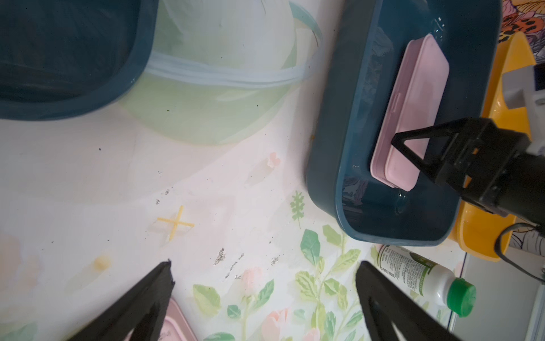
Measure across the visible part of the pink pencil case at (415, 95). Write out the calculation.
Physical size: about 20.5 cm
Opposite edges: (389, 185), (433, 37)
Apparent size = sqrt((433 - 389)^2 + (185 - 37)^2) = 154 px
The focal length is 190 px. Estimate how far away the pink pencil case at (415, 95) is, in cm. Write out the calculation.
Distance from the camera = focal length * physical size / apparent size = 190 * 20.5 / 154 = 25.3 cm
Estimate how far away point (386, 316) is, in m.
0.079
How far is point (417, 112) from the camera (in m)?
0.271
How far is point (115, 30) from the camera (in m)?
0.144
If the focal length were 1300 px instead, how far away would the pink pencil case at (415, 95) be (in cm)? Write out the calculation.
Distance from the camera = focal length * physical size / apparent size = 1300 * 20.5 / 154 = 173.1 cm
